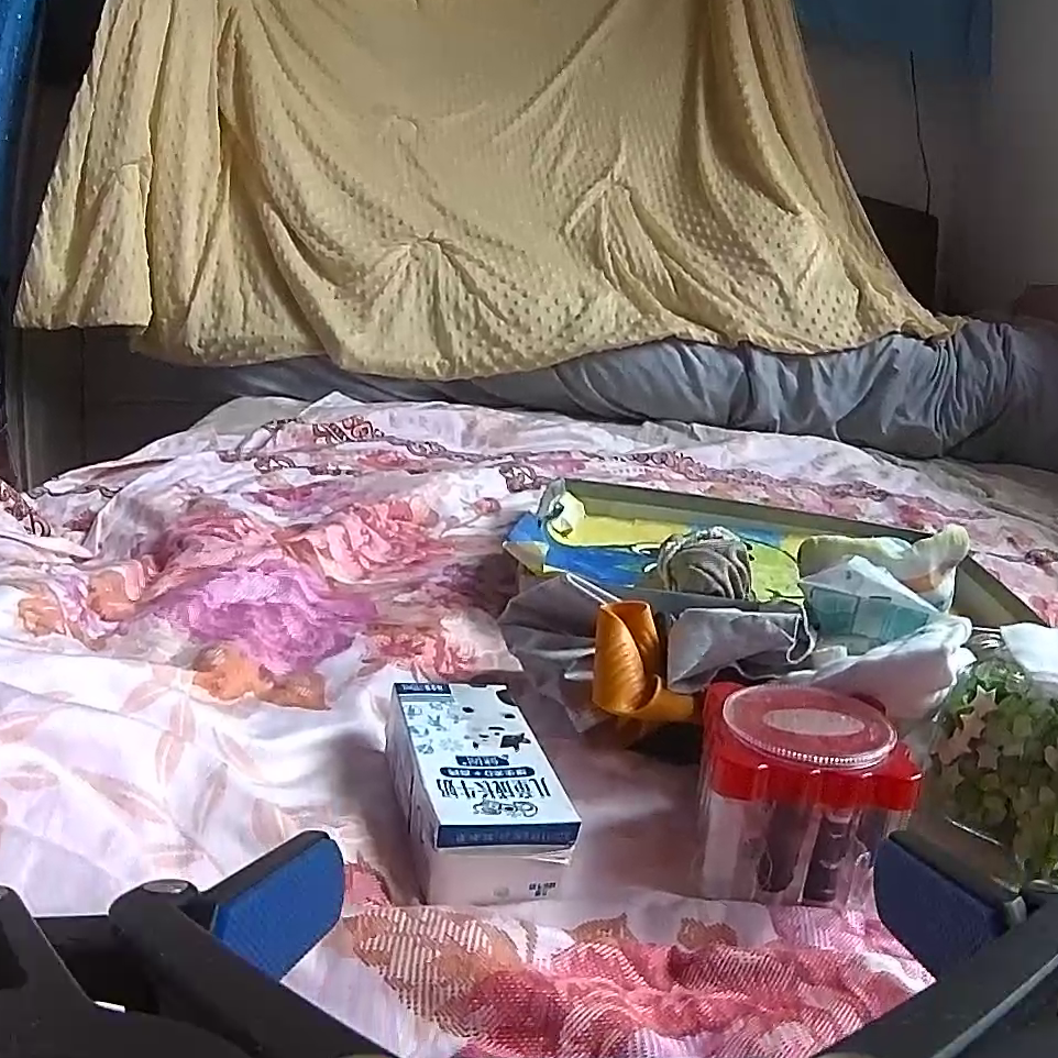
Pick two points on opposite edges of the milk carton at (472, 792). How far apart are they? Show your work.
Real size ≈ 6.0 cm
Opposite edges: (402, 809), (556, 772)
Size in pixels = √((556 − 402)² + (809 − 772)²) = 158 px
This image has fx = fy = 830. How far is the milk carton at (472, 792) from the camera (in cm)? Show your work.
Distance = focal length × real size / size in pixels = 830 × 6.0 / 158 = 31.5 cm
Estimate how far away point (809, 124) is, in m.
1.455
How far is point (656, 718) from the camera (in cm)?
36.9
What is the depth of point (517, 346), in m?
1.208
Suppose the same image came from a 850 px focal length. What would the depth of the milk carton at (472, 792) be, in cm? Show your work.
Distance = focal length × real size / size in pixels = 850 × 6.0 / 158 = 32.3 cm
